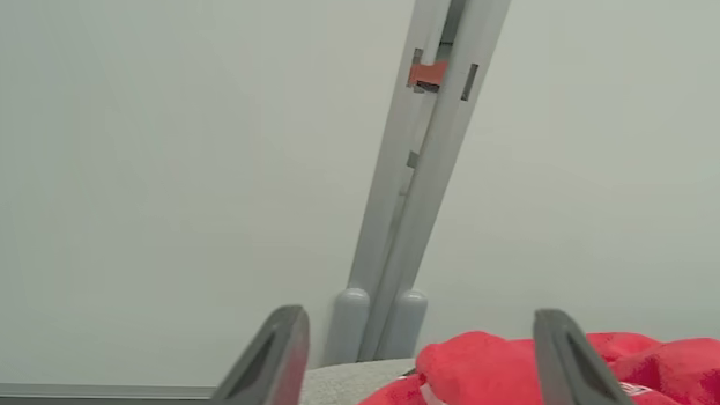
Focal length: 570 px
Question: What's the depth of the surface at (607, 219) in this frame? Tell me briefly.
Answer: I'd say 26.0 inches.

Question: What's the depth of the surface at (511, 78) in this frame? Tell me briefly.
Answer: I'd say 22.2 inches.

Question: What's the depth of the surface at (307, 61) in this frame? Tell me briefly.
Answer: I'd say 20.7 inches.

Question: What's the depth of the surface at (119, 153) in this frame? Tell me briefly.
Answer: I'd say 20.8 inches.

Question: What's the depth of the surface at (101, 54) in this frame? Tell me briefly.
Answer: I'd say 19.3 inches.

